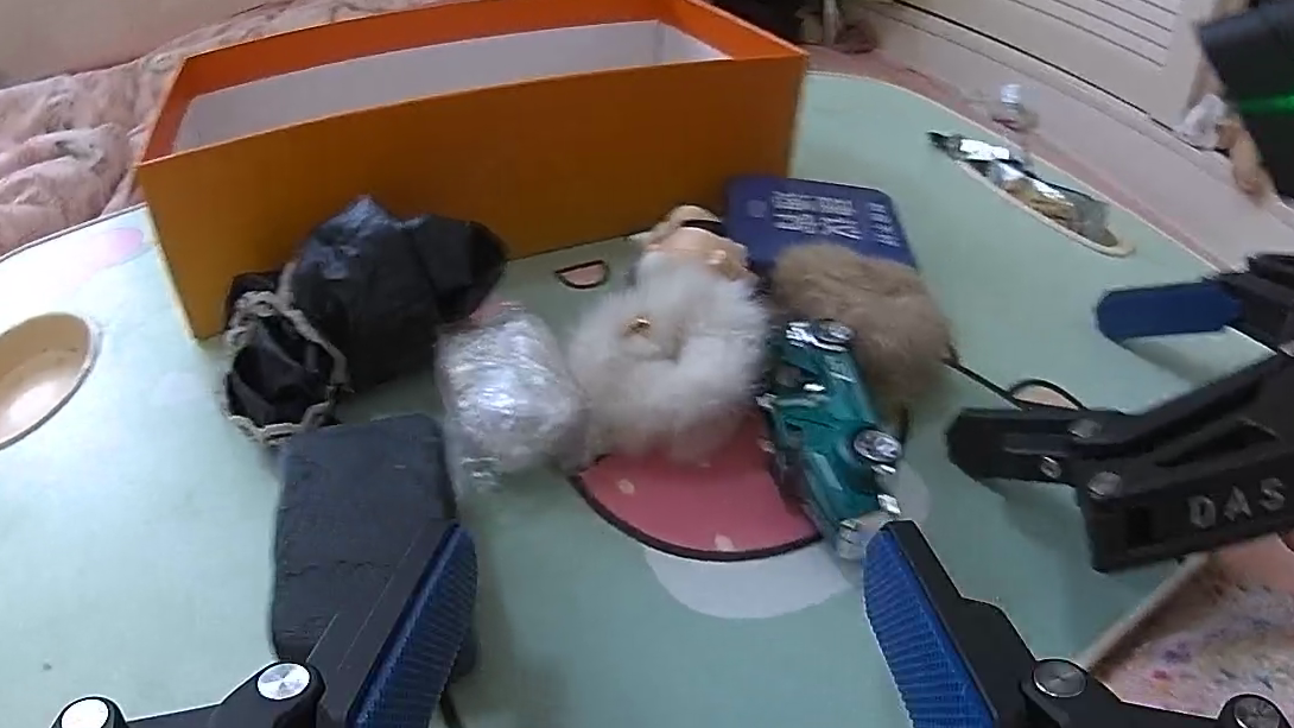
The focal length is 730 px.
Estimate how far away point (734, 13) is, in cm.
116.0
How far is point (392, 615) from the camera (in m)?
0.088
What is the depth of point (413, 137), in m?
0.206
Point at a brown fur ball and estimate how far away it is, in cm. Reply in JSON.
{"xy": [904, 336], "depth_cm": 18.8}
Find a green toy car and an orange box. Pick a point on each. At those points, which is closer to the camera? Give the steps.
Green toy car: at (837, 464), depth ≈ 15.5 cm
Orange box: at (566, 116), depth ≈ 22.7 cm
Comparison: 15.5 < 22.7
Closer: green toy car
